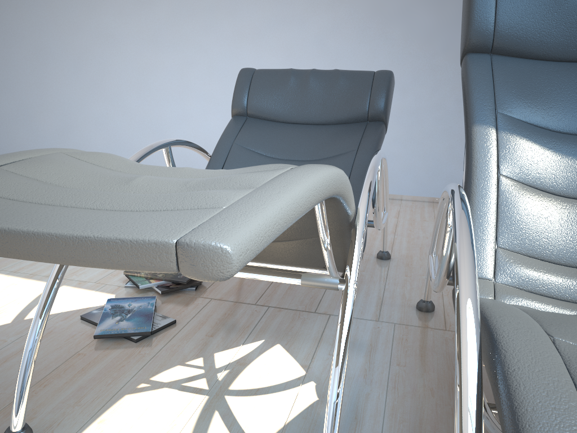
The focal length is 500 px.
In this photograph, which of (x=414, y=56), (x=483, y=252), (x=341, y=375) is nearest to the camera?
(x=341, y=375)

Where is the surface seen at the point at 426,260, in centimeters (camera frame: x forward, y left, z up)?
(264, -73, -23)

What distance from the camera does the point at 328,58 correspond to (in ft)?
13.1

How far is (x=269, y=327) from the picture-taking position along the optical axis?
6.07 feet

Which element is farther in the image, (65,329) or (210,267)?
(65,329)

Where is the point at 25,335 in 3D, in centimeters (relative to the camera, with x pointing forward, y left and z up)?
(175, 92, -42)

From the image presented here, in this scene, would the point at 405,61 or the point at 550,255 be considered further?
the point at 405,61

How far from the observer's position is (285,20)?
13.1 ft

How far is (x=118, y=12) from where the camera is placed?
4330 millimetres

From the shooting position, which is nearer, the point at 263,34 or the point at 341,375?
the point at 341,375

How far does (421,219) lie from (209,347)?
2202 mm

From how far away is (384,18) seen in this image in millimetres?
3803

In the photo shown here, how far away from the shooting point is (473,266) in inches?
29.7

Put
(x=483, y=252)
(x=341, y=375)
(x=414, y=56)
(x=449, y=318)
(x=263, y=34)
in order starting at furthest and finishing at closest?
(x=263, y=34)
(x=414, y=56)
(x=449, y=318)
(x=483, y=252)
(x=341, y=375)

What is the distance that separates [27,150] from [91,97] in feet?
12.6

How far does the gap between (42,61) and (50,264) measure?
2.98m

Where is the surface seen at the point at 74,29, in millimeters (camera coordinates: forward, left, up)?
(4473, 1914, 1672)

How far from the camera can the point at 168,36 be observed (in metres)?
4.27

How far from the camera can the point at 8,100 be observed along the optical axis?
15.8ft

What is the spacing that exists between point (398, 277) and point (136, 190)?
1727 millimetres

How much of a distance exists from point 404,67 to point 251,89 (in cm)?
194

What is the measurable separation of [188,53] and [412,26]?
186cm

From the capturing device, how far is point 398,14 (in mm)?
3774
